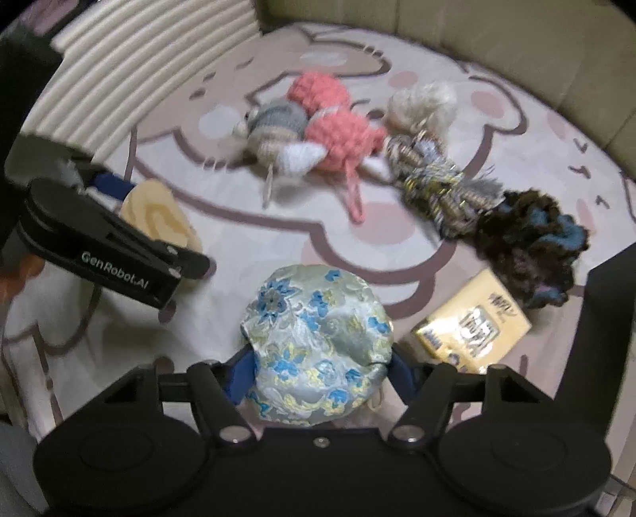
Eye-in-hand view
What depth does the camera see the spot at pixel 351,32 at? Report lengths in m. Round it.
Answer: 0.33 m
Estimate how far from the lens the spot at pixel 295,224 is. Report lengths in m. Round it.
Answer: 0.22 m
Estimate depth: the spot at pixel 464,74. Report lengths in m. Round it.
Answer: 0.28 m
please estimate depth for the spot at pixel 534,77
Report lengths in m. Round it.
Answer: 0.24 m
The spot at pixel 471,322 — depth? Report lengths in m. Round it.
Answer: 0.16 m
What's the 3D distance the spot at pixel 464,74 to the spot at pixel 295,224? Report lengths in m. Round it.
Answer: 0.31 m
What depth does the camera see the spot at pixel 237,243 at? Report lengths in m. Round it.
Answer: 0.22 m
